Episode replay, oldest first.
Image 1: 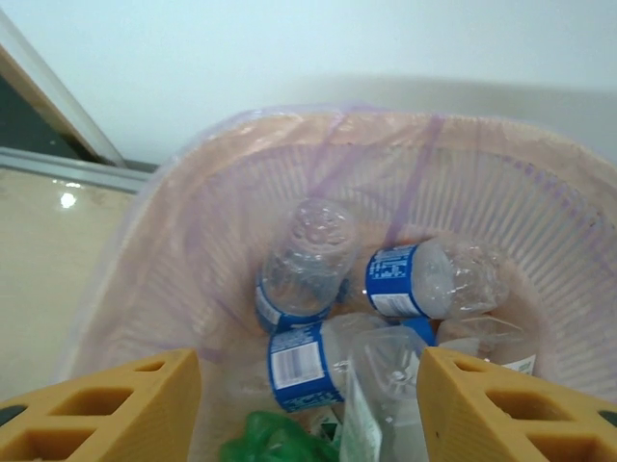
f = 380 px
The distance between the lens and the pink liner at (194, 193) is 9 inches.
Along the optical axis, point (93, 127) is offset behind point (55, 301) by 6 inches.
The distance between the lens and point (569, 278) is 8 inches.
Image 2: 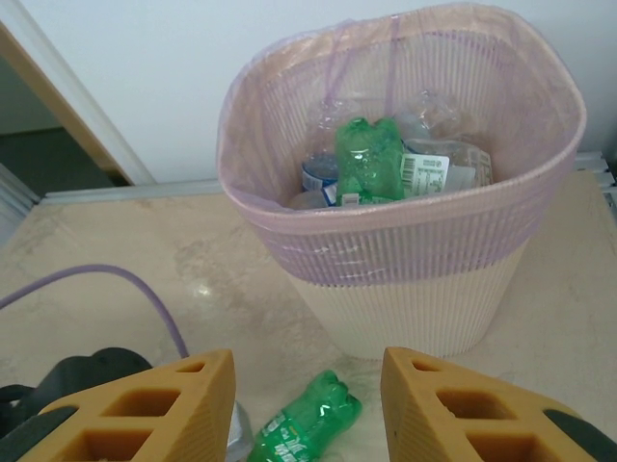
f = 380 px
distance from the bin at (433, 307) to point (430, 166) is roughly 5 inches
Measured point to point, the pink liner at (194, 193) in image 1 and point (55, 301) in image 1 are 18 inches apart.
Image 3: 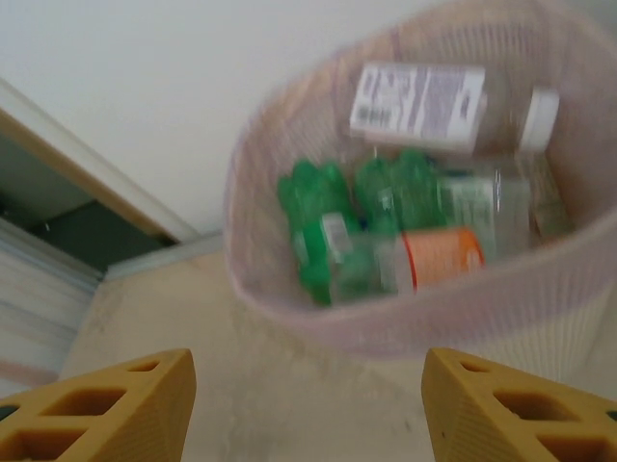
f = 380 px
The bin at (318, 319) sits 8 inches from the camera.
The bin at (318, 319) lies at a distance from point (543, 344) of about 7 inches.
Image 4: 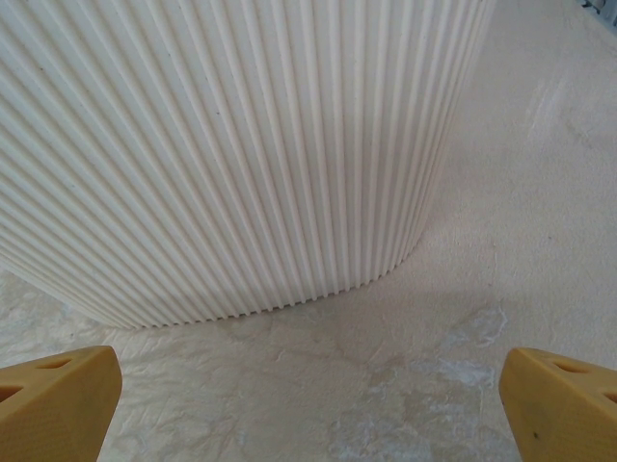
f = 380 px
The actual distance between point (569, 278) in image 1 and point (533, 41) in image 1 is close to 9 inches.
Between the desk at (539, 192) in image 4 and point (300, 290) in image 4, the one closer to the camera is point (300, 290) in image 4.
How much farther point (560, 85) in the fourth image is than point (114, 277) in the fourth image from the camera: 4 inches.
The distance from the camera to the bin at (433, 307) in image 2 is 13 inches.
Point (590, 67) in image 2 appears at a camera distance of 21 inches.
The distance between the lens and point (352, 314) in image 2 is 14 inches.
